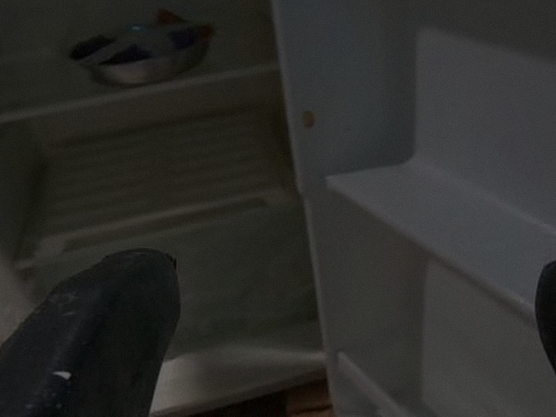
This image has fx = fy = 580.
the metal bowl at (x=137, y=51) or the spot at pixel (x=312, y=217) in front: the spot at pixel (x=312, y=217)
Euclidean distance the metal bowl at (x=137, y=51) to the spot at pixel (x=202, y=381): 16.6 in
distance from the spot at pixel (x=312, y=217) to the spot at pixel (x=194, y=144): 15.4 in
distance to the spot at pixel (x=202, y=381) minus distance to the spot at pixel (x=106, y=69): 5.9 in
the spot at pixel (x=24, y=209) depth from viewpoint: 29.7 in
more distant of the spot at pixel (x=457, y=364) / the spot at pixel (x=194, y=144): the spot at pixel (x=194, y=144)
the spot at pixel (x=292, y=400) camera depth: 30.4 in
